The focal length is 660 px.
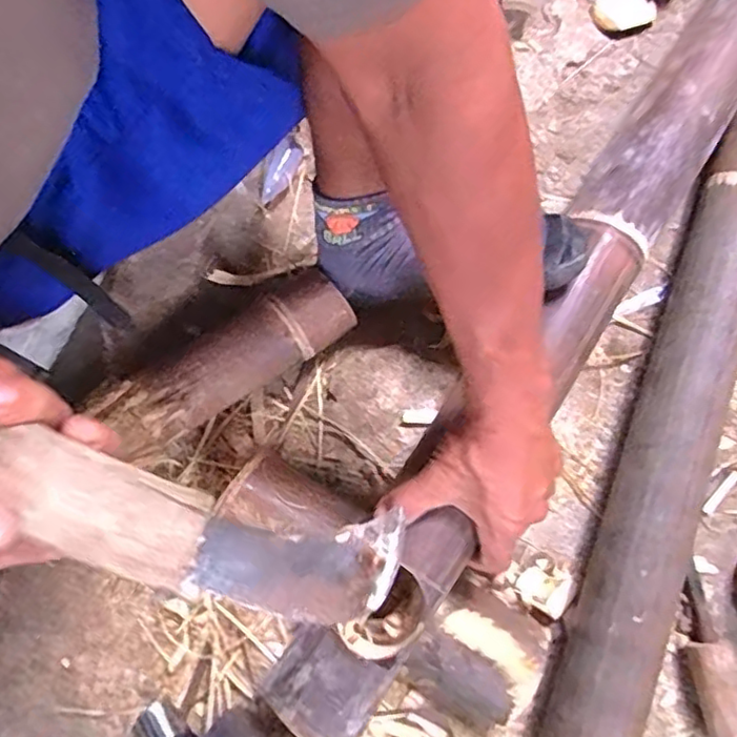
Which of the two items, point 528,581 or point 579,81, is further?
point 579,81

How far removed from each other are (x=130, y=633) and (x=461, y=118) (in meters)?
0.505

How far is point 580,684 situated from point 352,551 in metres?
0.306

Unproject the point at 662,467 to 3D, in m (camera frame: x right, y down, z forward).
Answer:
(0.231, 0.076, 0.538)

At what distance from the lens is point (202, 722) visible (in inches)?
22.14

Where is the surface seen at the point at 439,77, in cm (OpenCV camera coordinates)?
(3.1, -12.7, 27.7)

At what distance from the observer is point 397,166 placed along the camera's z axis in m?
0.318

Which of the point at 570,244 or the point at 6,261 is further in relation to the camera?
the point at 570,244

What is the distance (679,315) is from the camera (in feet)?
1.876

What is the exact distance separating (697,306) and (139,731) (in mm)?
576

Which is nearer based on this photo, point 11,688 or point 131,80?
point 131,80

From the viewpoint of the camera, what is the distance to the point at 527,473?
0.444 meters

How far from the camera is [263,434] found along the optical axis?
0.612m

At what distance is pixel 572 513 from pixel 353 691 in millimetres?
247

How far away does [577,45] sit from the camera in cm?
67.0

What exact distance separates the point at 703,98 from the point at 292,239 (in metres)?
0.383

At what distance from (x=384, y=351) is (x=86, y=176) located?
0.309m

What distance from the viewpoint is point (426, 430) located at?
60.4 centimetres

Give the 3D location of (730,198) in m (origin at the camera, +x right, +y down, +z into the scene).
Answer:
(0.317, -0.151, 0.579)

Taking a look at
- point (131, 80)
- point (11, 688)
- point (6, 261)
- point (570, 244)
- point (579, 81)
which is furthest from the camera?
point (579, 81)

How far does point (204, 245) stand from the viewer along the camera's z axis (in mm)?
638

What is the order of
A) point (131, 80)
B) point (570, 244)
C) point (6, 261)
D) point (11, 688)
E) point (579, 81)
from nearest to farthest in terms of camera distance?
point (131, 80) → point (6, 261) → point (570, 244) → point (11, 688) → point (579, 81)

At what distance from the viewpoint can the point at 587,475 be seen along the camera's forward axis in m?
0.601
